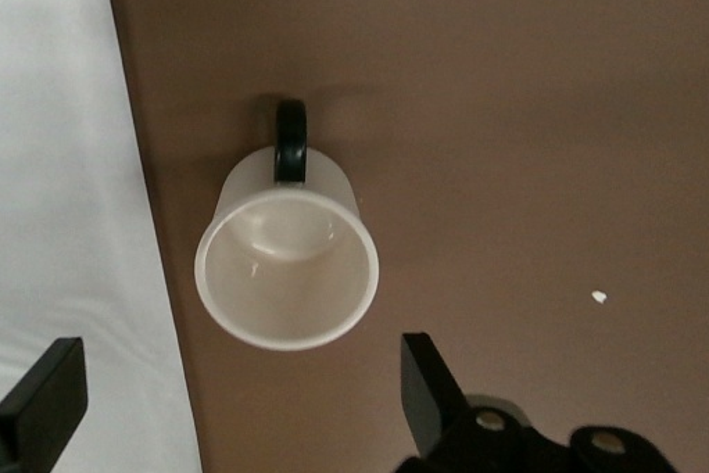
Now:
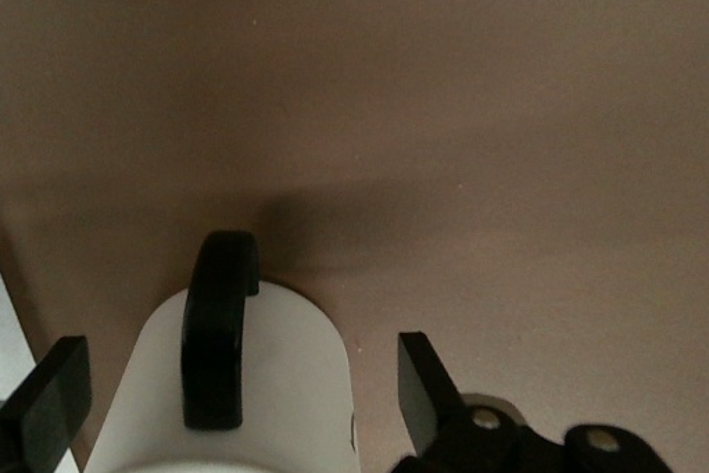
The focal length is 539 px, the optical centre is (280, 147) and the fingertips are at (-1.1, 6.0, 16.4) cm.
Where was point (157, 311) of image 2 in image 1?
[238, 165]
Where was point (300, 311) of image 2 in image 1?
[331, 166]
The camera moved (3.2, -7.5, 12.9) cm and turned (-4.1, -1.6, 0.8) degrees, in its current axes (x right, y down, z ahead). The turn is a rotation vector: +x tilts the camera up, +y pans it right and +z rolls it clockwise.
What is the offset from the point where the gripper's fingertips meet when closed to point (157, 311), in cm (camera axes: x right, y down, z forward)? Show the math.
In image 1: (238, 165)
Lens distortion: small
Without the rotation = (238, 165) rotated by (4.1, 1.6, -0.8) degrees = (253, 127)
Shift in y = 127 - 311 = -184 px
Pixels from centre = 127 - 147 = -20 px
Depth = (focal length · move down - pixels from centre · move ahead) / shift = (539 · (-7.5) - (-20) · 12.9) / (-184) = (-4042.5 - (-258)) / (-184) = -3784.5 / (-184) = 20.6 cm
Right of the camera = (x - centre x) · depth / focal length = (157 - 280) · 20.6 / 539 = -4.7 cm
Down from the camera = (y - centre y) · depth / focal length = (311 - 147) · 20.6 / 539 = 6.3 cm
From the fingertips = (right, down, depth) - fingertips = (-4.7, 6.3, 20.6) - (-1.1, 6.0, 16.4) = (-3.6, 0.3, 4.2) cm
Would closing now pinch that exact spot? no
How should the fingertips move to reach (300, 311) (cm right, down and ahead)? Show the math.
In image 1: (331, 166)
Lens distortion: small
Without the rotation = (331, 166) rotated by (4.1, 1.6, -0.8) degrees = (346, 127)
Shift in y = 127 - 311 = -184 px
Pixels from centre = 127 - 147 = -20 px
Depth = (focal length · move down - pixels from centre · move ahead) / shift = (539 · (-7.5) - (-20) · 12.9) / (-184) = (-4042.5 - (-258)) / (-184) = -3784.5 / (-184) = 20.6 cm
Right of the camera = (x - centre x) · depth / focal length = (300 - 280) · 20.6 / 539 = 0.8 cm
Down from the camera = (y - centre y) · depth / focal length = (311 - 147) · 20.6 / 539 = 6.3 cm
From the fingertips = (right, down, depth) - fingertips = (0.8, 6.3, 20.6) - (-1.1, 6.0, 16.4) = (1.9, 0.3, 4.2) cm
Would closing now pinch that exact spot? no
